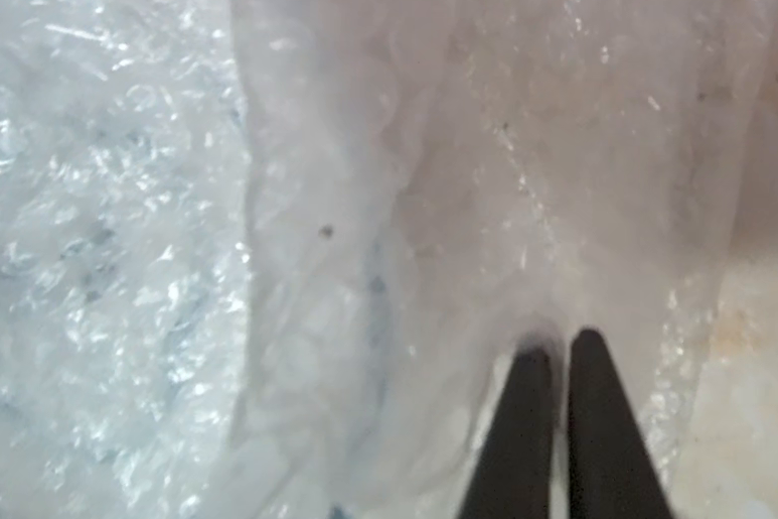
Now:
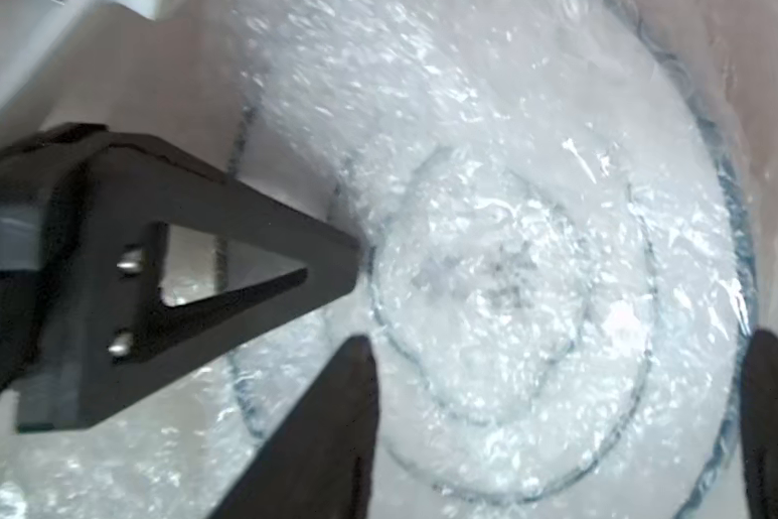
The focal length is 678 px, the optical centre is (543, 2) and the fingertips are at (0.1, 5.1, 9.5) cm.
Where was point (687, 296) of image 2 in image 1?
[281, 166]
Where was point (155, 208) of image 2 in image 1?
out of view
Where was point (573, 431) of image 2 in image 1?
[222, 418]
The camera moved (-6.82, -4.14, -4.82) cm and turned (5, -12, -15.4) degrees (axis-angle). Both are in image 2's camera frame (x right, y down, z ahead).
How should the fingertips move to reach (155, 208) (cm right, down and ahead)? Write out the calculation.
In image 1: out of view, so can't triangulate
Depth: about 18.8 cm
Right of the camera: about -10.8 cm
Down from the camera: about 5.3 cm
Offset = (right, down, depth) - fingertips = (-10.8, 5.3, 18.8) - (0.1, 5.1, 9.5) = (-10.9, 0.2, 9.3) cm
If I closed now, would that point be between the fingertips? no
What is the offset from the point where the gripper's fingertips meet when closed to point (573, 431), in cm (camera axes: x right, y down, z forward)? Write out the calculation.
In image 1: (222, 418)
Lens distortion: small
Without the rotation = (222, 418) rotated by (-5, 12, 15.4) degrees = (270, 381)
Disparity in x = 270 - 573 = -303 px
Pixels from centre = 270 - 543 = -273 px
Depth = (focal length * move right - pixels from centre * move ahead) / disparity = (678 * (-6.82) - (-273) * (-4.82)) / (-303) = (-4623.96 - 1315.86) / (-303) = -5939.82 / (-303) = 19.6 cm
Right of the camera: about 0.9 cm
Down from the camera: about 11.6 cm
Offset = (right, down, depth) - fingertips = (0.9, 11.6, 19.6) - (0.1, 5.1, 9.5) = (0.8, 6.5, 10.1) cm
If I closed now, would that point be between the fingertips? no
